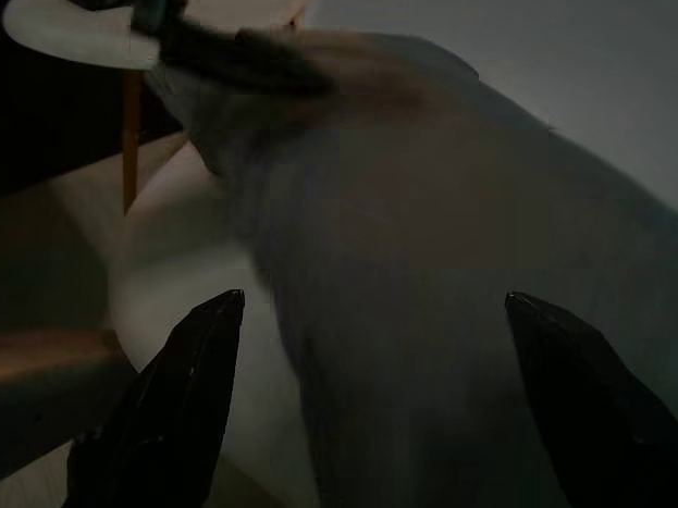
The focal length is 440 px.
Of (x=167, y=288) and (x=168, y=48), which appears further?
(x=167, y=288)

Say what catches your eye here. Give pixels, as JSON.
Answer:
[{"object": "pillow", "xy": [426, 318]}]

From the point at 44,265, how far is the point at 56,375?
0.72m

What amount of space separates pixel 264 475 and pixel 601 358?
221mm

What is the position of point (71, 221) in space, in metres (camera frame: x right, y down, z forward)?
(-0.566, -0.069, 0.931)

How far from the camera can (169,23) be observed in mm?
147

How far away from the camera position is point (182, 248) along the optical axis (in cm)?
34.7

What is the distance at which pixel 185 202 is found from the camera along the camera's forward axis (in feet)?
1.21

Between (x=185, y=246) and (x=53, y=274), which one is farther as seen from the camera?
(x=53, y=274)

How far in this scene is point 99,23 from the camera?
0.16m

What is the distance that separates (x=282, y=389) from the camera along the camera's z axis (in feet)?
0.86

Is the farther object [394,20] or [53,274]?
[53,274]

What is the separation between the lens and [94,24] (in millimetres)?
160

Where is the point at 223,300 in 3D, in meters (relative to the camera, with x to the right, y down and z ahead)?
(-0.026, 0.011, 0.100)

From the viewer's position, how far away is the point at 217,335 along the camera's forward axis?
0.09m

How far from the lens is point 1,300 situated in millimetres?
870

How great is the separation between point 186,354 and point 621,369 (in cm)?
7.8

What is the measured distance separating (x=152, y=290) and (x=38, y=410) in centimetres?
10.2
